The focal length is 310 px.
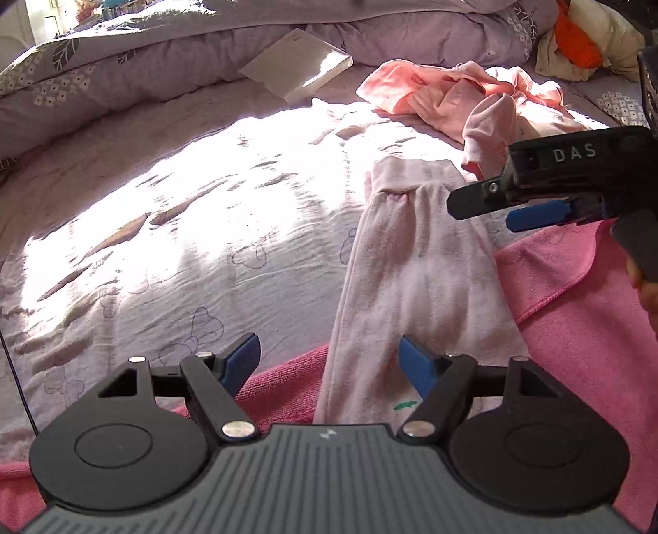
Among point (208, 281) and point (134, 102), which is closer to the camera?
point (208, 281)

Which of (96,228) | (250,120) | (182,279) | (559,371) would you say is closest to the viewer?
(559,371)

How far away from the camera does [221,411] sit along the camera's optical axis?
0.07 m

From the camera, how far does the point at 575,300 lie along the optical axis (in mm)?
204

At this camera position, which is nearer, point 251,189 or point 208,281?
point 208,281

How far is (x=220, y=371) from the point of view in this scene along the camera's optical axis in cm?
10.8

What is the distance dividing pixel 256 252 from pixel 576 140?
234mm

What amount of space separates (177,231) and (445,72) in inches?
14.91

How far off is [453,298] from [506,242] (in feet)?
0.36

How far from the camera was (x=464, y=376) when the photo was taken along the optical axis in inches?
3.21

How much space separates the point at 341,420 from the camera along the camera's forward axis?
0.488 ft

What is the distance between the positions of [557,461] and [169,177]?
375 millimetres

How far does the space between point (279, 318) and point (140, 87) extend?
507 mm

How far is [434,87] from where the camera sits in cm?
34.4

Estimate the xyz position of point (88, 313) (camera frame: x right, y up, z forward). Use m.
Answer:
(-0.207, -0.040, 0.199)

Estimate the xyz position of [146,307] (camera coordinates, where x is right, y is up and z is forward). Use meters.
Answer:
(-0.143, -0.032, 0.207)

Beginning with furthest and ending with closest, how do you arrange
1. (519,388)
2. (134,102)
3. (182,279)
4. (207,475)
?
(134,102) > (182,279) > (519,388) > (207,475)

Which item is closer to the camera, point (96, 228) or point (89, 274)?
point (89, 274)

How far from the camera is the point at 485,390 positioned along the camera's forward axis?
0.08 m

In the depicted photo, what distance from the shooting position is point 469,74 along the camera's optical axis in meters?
0.32

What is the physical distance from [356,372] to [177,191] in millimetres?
255

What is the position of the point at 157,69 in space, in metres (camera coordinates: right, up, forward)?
(-0.304, 0.347, 0.391)

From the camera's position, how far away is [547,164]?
12.6 centimetres
